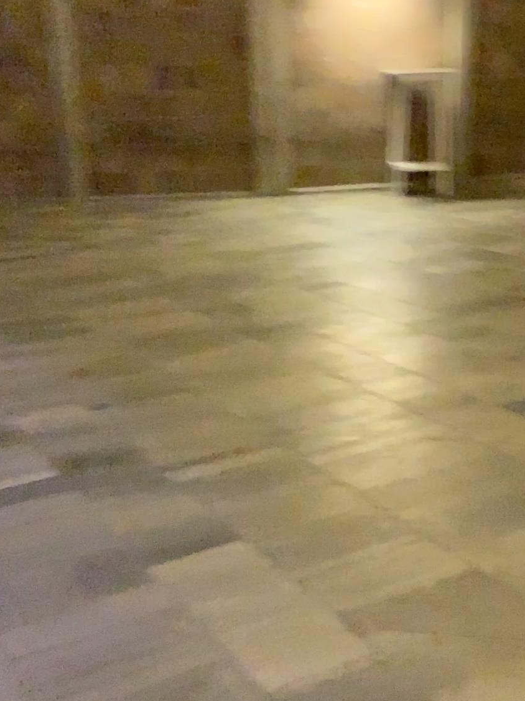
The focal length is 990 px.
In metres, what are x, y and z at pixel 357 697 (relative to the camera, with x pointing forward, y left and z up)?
(2.14, -0.21, -0.75)

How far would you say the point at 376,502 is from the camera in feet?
10.1

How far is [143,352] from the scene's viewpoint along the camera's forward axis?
4.71m

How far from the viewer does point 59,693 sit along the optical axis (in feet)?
7.30

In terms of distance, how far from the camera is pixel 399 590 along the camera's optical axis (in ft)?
8.40

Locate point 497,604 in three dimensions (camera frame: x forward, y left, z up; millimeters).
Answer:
(2468, -590, -637)

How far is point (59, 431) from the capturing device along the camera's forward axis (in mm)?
3783

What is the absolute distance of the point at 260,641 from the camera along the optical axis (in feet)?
7.79

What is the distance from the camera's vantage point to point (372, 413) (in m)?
3.79

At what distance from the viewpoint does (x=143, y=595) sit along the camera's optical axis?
2.61 meters

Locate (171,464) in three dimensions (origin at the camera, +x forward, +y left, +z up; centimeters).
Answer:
(343, 31, -39)

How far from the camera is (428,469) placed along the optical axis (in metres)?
3.28
